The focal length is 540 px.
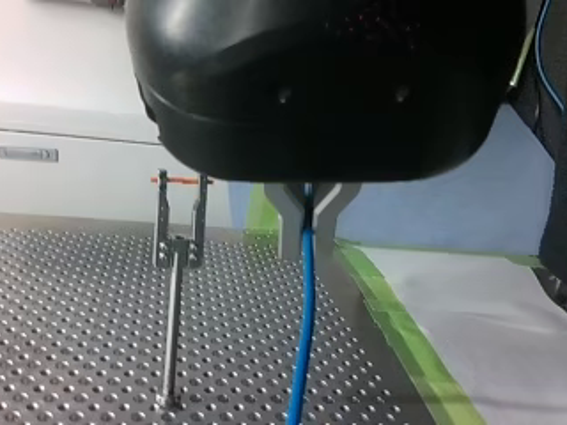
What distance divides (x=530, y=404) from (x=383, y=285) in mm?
221

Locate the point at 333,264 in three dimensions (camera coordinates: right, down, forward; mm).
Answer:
(64, 67, 686)

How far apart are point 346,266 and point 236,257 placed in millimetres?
141

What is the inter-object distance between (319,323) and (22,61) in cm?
113.1

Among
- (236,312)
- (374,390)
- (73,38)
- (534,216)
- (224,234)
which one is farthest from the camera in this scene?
(73,38)

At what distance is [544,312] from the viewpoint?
69.9cm

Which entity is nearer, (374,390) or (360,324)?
(374,390)

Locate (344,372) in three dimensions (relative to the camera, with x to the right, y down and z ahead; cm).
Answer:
(5.1, 13.4, 44.8)

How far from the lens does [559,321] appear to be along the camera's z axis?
0.681 metres

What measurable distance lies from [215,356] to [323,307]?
0.156 metres

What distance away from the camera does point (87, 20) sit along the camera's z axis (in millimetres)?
1307

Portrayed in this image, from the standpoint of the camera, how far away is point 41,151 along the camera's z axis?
1.122 meters

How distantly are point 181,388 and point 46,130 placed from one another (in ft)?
2.932

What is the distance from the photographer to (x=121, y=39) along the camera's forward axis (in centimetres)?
133.4

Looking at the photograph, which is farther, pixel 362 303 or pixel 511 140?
pixel 511 140

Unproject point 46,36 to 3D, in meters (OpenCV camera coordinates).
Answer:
(-0.571, -0.425, 1.298)

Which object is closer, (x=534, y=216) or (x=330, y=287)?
(x=330, y=287)

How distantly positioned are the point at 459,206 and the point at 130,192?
27.01 inches

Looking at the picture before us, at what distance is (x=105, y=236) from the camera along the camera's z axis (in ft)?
2.204

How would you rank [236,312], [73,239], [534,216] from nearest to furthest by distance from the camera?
[236,312] → [73,239] → [534,216]

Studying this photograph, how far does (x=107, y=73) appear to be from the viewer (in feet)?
4.427

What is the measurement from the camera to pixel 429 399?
1.408ft

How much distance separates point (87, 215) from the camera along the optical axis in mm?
1177
